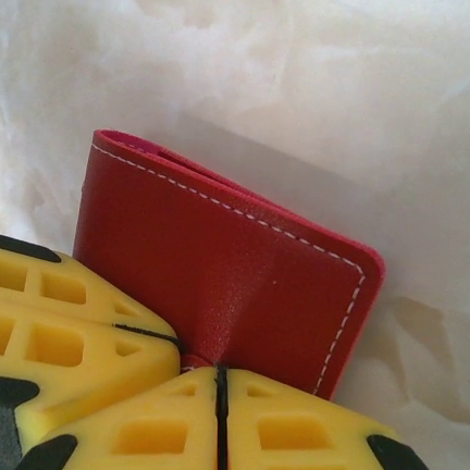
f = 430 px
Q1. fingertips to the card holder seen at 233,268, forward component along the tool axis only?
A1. 7mm

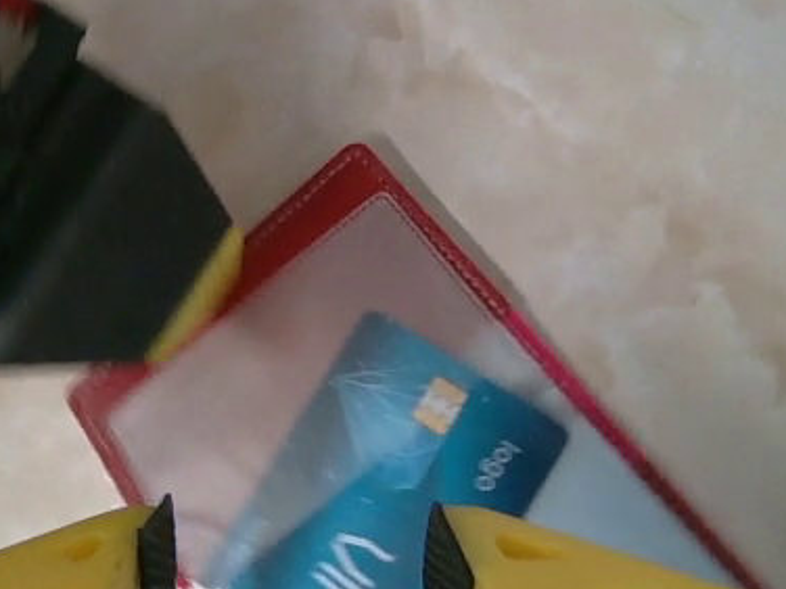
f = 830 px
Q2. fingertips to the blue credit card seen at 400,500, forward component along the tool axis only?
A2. 69mm

